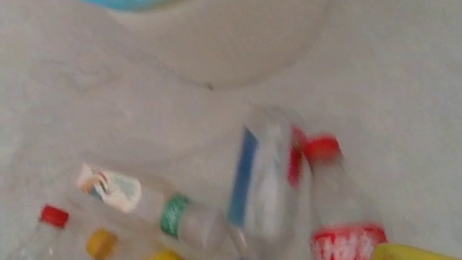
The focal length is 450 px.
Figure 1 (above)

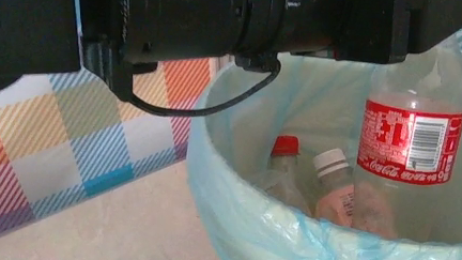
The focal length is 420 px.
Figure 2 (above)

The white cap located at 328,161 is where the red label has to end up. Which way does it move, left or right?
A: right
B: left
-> B
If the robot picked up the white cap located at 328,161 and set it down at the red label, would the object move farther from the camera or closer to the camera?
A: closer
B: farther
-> A
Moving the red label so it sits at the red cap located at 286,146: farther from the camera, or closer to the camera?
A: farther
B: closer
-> A
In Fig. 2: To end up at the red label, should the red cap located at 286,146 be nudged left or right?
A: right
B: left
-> A
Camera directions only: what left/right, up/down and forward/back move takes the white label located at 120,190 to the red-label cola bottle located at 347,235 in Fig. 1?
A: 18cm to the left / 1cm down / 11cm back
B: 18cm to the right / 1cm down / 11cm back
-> B
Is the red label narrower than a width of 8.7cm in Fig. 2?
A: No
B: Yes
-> B
